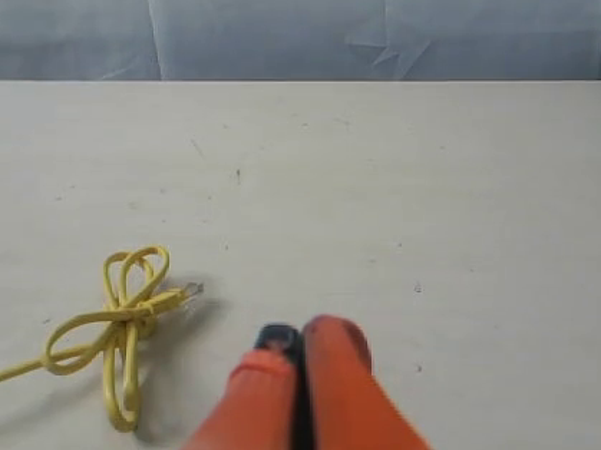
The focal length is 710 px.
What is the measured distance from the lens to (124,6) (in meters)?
0.74

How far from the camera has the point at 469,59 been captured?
2.432 ft

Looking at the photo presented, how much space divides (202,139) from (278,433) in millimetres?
522

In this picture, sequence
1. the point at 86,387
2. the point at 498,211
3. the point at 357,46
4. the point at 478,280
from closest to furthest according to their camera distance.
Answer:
the point at 86,387 < the point at 478,280 < the point at 498,211 < the point at 357,46

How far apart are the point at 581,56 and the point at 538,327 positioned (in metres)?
0.44

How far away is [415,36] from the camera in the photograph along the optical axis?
2.400 ft

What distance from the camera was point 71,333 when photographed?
15.77 inches

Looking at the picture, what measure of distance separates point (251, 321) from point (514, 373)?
0.14 meters

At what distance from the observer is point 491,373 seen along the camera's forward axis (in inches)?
14.52

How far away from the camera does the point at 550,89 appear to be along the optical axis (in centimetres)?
65.7

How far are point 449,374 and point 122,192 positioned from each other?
27.8 centimetres

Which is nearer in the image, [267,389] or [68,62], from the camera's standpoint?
[267,389]

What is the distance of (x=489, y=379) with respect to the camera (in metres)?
0.37

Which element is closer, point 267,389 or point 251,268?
point 267,389

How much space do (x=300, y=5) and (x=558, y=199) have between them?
0.35 m

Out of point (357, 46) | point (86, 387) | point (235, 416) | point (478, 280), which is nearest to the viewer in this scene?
point (235, 416)

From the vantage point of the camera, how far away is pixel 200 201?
512 mm

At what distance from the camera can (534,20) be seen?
2.338ft

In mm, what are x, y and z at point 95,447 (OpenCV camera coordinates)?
(-95, 103, 338)

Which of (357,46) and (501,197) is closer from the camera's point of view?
(501,197)

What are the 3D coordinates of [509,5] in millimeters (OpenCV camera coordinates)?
(212, -223, 705)

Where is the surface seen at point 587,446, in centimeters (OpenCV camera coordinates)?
(13.2, 10.1, 33.2)

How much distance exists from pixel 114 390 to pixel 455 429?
0.16 metres
